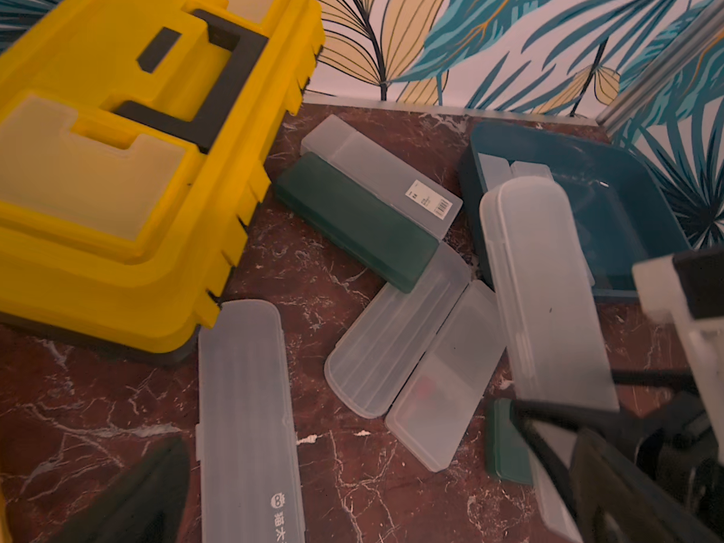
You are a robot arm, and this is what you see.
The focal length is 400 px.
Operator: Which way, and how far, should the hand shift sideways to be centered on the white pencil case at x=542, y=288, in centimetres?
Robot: 11.0 right
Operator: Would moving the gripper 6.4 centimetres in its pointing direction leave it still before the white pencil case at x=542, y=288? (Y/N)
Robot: Y
